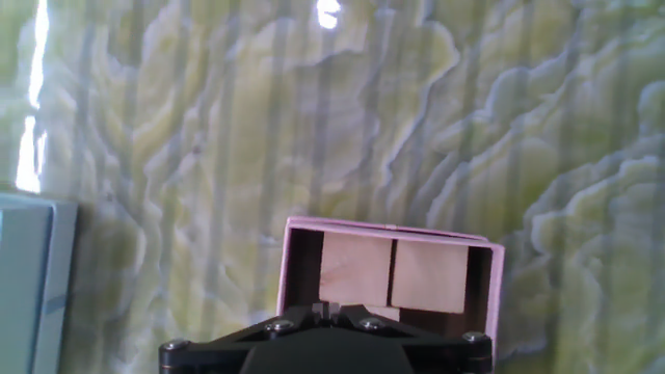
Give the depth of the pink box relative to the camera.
0.315 meters
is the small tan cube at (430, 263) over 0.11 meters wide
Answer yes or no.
no
